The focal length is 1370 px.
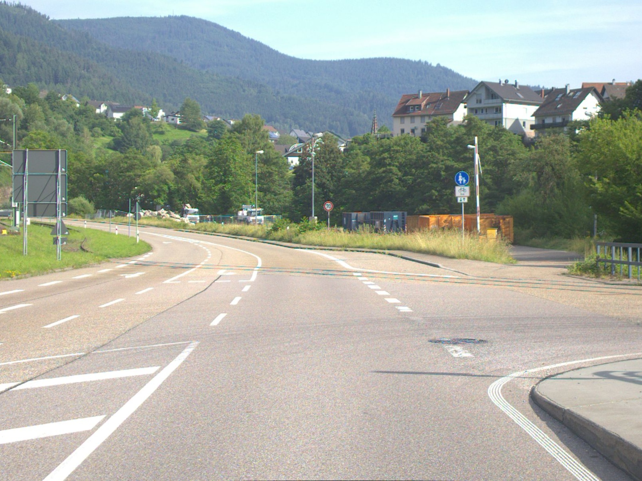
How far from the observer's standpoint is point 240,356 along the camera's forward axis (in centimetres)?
1586

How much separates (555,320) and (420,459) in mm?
13445

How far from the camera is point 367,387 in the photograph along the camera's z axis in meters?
12.6

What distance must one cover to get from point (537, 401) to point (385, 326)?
8.83 metres

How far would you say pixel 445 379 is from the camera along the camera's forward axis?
13.2 meters

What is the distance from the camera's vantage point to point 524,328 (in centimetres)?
1999

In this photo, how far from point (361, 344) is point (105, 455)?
27.8 feet

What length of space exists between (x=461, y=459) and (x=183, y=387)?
14.8ft

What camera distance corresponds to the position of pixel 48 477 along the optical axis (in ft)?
27.2

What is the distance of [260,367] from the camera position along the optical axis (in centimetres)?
1459

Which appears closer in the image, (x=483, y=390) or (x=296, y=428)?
(x=296, y=428)

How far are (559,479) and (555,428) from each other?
74.9 inches

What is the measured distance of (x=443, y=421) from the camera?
10.5 m

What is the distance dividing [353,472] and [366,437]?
139cm

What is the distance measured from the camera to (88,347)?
16897 mm

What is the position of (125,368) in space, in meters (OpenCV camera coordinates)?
(-2.06, 1.34, 14.50)

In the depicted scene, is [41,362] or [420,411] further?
[41,362]

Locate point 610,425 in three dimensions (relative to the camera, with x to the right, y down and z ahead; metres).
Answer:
(1.97, 1.25, 9.34)

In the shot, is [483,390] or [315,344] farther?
[315,344]

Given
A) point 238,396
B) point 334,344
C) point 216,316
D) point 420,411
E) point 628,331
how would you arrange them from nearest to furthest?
point 420,411
point 238,396
point 334,344
point 628,331
point 216,316

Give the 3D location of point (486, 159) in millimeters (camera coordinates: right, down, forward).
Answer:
(7910, -3860, 65625)

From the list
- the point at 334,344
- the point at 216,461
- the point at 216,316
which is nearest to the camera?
the point at 216,461

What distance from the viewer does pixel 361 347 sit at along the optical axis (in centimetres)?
1697
